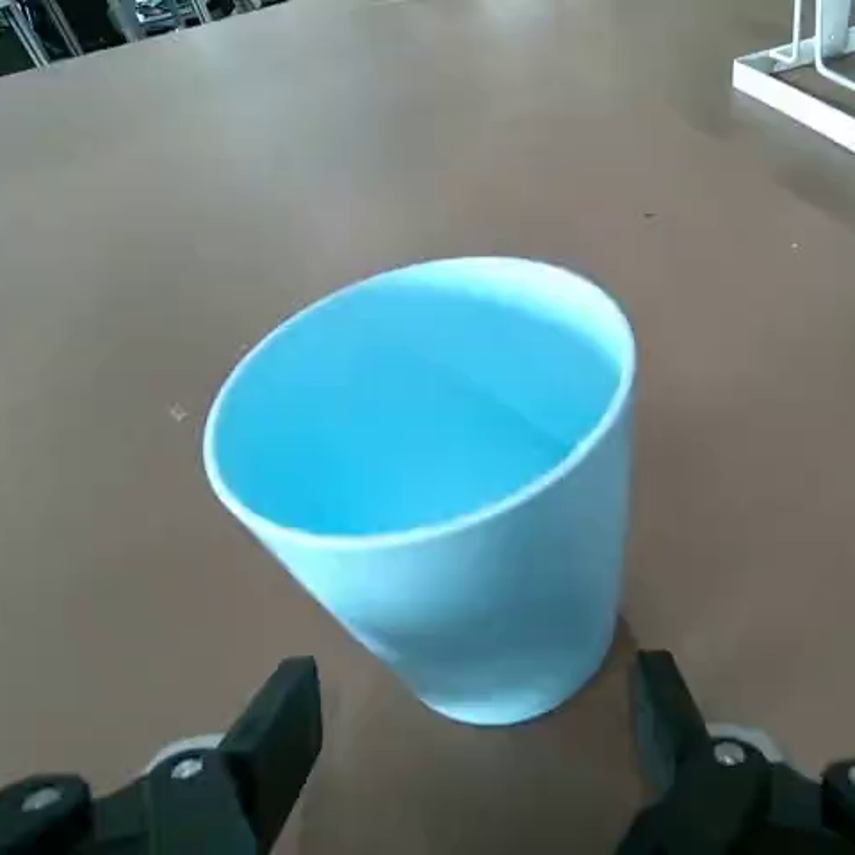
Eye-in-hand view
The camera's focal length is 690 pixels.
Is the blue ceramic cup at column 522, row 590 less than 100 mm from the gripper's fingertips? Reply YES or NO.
YES
